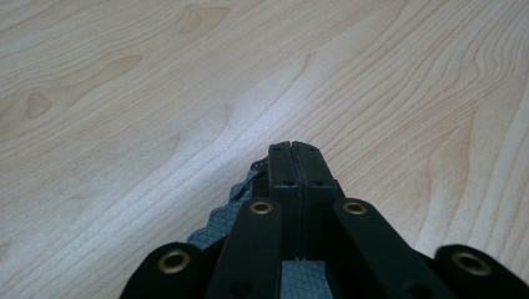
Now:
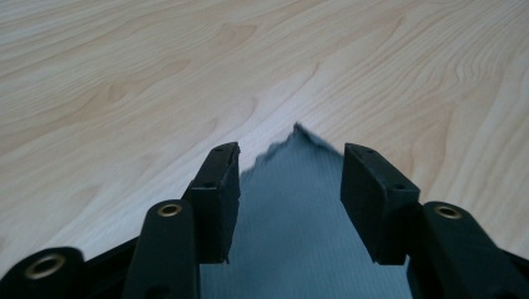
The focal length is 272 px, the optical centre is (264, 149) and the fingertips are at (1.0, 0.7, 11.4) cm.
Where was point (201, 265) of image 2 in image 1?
out of view
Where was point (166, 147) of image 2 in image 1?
[109, 180]
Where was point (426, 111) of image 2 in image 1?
[442, 114]
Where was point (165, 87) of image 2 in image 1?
[107, 94]
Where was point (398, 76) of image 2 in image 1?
[408, 70]
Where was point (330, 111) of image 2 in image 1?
[325, 119]
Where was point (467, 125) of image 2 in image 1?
[492, 130]
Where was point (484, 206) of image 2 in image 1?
[519, 236]
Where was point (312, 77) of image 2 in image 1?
[302, 75]
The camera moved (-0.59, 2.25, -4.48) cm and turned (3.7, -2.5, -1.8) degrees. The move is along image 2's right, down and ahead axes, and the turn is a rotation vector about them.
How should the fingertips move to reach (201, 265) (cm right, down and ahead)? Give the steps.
Match in image 1: out of view, so can't triangulate
Depth by eye ≈ 14.6 cm
Right of the camera = (x − centre x) × depth ÷ focal length = (201 − 264) × 14.6 ÷ 272 = -3.4 cm
Down from the camera = (y − centre y) × depth ÷ focal length = (265 − 149) × 14.6 ÷ 272 = 6.2 cm
From the fingertips = (right, down, depth) − fingertips = (-3.4, 6.2, 14.6) − (1.0, 0.7, 11.4) = (-4.4, 5.5, 3.2) cm
Is that point where the fingertips would close? no
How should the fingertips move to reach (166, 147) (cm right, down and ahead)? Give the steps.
Match in image 1: (109, 180)
Lens distortion: small
With the camera's turn undone = (109, 180) rotated by (-3.7, 2.5, 1.8) degrees = (122, 192)
Shift in y = 192 − 147 = 45 px
Pixels from centre = 192 − 149 = 43 px
Depth = (focal length × move down − pixels from centre × move ahead) ÷ shift = (272 × 2.25 − 43 × (-4.48)) ÷ 45 = (612 − (-192.64)) ÷ 45 = 804.64 ÷ 45 = 17.9 cm
Right of the camera = (x − centre x) × depth ÷ focal length = (166 − 264) × 17.9 ÷ 272 = -6.4 cm
Down from the camera = (y − centre y) × depth ÷ focal length = (147 − 149) × 17.9 ÷ 272 = -0.1 cm
From the fingertips = (right, down, depth) − fingertips = (-6.4, -0.1, 17.9) − (1.0, 0.7, 11.4) = (-7.4, -0.8, 6.5) cm
Is that point where the fingertips would close? no
